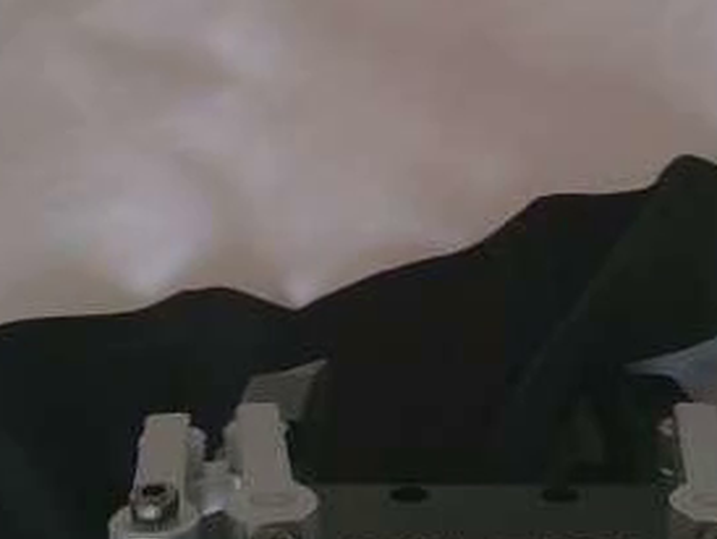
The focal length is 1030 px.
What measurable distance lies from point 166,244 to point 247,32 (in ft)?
0.32

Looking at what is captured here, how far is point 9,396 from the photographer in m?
0.33

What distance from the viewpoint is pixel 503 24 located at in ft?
1.01

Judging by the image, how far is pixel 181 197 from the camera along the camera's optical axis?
35.6 cm

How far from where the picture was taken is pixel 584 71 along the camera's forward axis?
0.28m

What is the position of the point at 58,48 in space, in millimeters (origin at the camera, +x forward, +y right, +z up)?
(495, -144, 107)

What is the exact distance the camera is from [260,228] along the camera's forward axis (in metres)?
0.32

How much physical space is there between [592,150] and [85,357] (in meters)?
0.17

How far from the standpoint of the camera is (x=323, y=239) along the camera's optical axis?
301 mm

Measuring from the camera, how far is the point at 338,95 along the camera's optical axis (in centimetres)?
33.5

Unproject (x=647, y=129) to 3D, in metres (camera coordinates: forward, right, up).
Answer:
(0.251, 0.072, 0.035)

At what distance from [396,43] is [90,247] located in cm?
13.2

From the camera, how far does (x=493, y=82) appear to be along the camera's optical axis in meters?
0.29

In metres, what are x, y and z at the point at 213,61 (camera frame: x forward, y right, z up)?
(0.397, -0.056, 0.081)

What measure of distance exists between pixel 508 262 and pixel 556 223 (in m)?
0.01

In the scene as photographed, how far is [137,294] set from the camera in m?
0.34

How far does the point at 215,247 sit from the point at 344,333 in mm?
77
